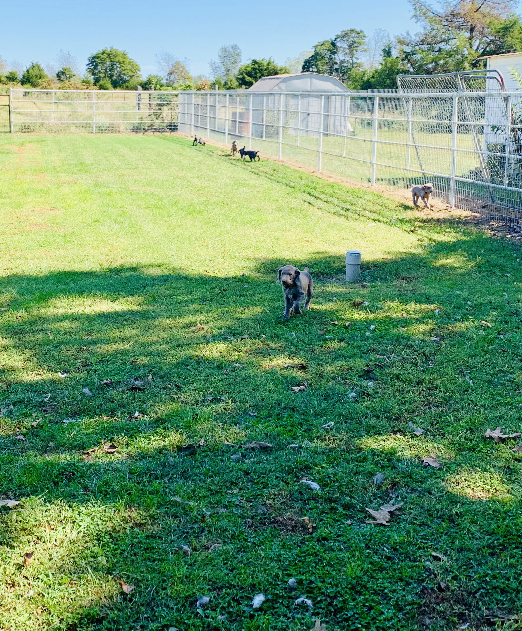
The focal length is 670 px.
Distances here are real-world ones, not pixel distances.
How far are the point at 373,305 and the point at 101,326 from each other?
269 centimetres

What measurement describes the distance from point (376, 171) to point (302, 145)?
992 centimetres

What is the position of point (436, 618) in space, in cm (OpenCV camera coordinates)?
(71, 122, 268)

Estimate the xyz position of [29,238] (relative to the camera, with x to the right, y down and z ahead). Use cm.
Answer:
(-344, -115, 992)

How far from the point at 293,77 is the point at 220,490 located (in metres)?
38.9

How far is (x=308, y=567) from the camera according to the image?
2.96m

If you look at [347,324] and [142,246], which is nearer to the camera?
[347,324]

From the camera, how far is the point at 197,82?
59562 mm

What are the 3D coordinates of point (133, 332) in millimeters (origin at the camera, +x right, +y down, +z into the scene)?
(-1158, 154, 6031)

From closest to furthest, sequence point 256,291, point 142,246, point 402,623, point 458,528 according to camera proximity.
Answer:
point 402,623 < point 458,528 < point 256,291 < point 142,246

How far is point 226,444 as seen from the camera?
159 inches

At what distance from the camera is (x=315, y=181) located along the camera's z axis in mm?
16344

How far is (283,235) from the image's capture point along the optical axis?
1031 centimetres

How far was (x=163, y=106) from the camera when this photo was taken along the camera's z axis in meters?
36.4

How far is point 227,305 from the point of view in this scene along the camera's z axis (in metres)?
6.85

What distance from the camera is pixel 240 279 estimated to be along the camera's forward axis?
7.85m

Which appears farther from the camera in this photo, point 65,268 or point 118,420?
point 65,268

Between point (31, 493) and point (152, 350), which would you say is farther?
point (152, 350)

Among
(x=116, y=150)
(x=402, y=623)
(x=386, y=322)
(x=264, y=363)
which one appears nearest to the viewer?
(x=402, y=623)

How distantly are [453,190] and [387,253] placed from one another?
3.96 m

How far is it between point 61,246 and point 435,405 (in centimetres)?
655

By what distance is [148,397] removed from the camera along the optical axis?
4.70 meters

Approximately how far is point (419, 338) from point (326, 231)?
505cm
